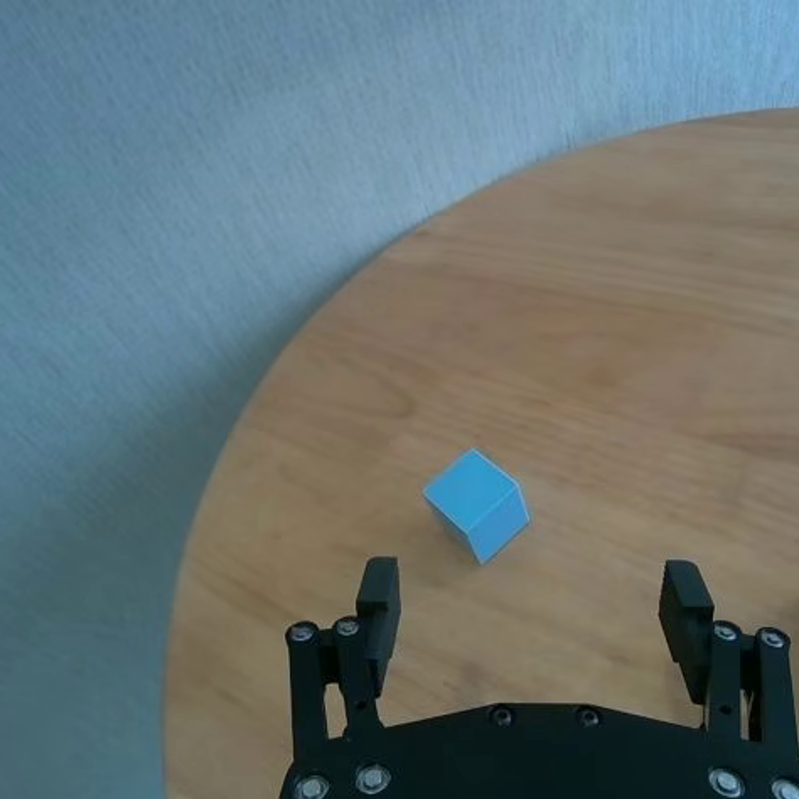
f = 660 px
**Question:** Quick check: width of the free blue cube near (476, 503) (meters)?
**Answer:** 0.042 m

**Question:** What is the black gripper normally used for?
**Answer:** Grasping and holding objects

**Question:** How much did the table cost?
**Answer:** Can't tell from the photo

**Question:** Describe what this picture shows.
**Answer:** A small blue cube sits on a wooden table with a curved edge, in front of the two open fingers of a black gripper.

